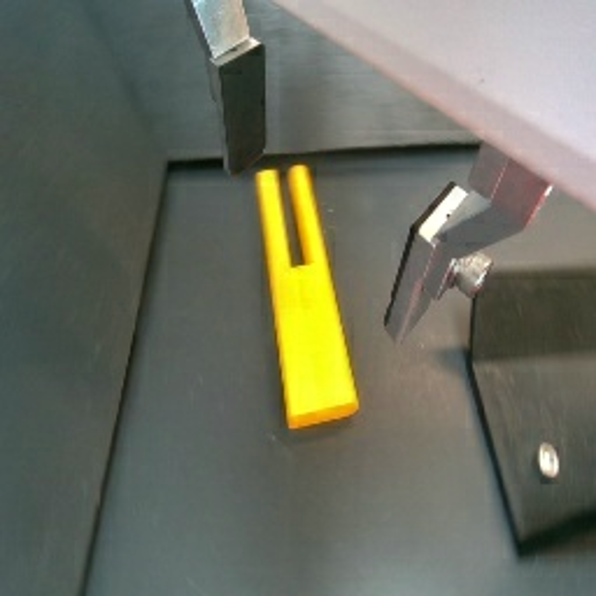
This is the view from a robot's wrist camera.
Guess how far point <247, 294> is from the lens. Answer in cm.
I'd estimate 24.7 cm.
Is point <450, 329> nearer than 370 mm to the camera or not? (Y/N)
Y.
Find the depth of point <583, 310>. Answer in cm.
Roughly 20.6 cm from the viewpoint.
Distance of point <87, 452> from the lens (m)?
Somewhere near 0.186 m.
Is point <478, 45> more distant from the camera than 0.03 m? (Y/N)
Y.
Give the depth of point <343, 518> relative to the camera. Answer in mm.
Its depth is about 184 mm.
